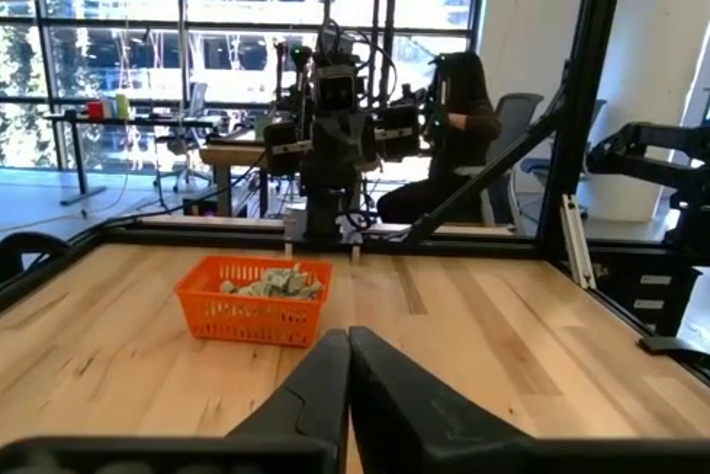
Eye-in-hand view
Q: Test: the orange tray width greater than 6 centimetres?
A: Yes.
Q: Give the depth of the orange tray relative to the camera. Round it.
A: 47 centimetres.
